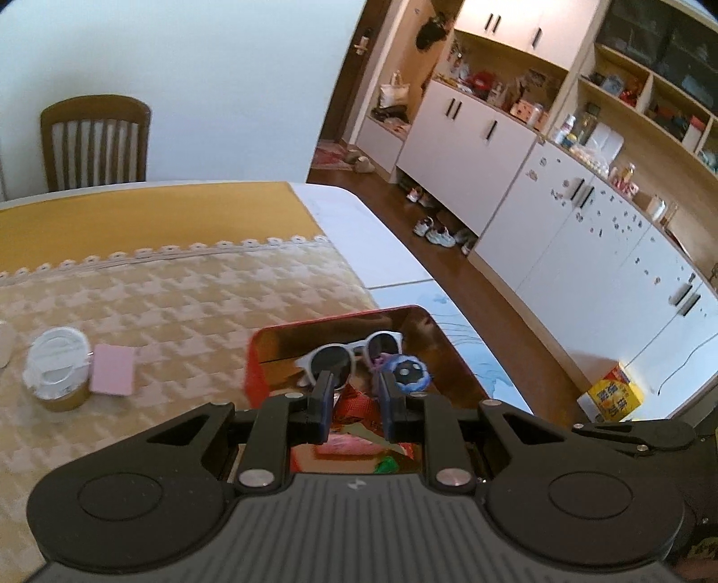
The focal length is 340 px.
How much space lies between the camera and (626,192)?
4.441ft

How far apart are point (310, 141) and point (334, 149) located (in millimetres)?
1728

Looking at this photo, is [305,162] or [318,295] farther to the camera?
[305,162]

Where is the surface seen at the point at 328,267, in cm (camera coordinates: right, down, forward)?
(-3.5, -4.2, 43.5)

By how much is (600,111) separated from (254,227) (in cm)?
216.5

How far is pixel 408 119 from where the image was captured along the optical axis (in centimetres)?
268.5

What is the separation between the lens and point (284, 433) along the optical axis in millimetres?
79

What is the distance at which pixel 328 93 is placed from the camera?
3.672 feet

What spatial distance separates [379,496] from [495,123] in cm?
222.5

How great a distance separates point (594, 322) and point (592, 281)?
22.2 cm

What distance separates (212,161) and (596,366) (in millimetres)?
2097

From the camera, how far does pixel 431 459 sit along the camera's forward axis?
0.066 meters

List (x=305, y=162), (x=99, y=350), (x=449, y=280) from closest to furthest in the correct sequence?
(x=99, y=350) < (x=305, y=162) < (x=449, y=280)

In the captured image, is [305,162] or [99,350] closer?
[99,350]

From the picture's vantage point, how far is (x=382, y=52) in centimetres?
229.8

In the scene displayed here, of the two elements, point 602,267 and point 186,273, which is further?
point 602,267

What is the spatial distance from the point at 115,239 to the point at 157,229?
60 millimetres

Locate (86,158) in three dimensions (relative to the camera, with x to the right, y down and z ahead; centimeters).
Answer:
(-88.6, -46.6, 76.6)

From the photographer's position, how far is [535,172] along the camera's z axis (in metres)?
1.626

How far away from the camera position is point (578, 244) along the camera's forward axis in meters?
1.497

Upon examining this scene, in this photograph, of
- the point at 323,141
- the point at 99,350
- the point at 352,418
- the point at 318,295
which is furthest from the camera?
the point at 323,141

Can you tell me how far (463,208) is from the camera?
6.925 feet

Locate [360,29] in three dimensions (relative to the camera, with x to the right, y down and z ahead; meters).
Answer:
(0.039, -2.301, 2.178)
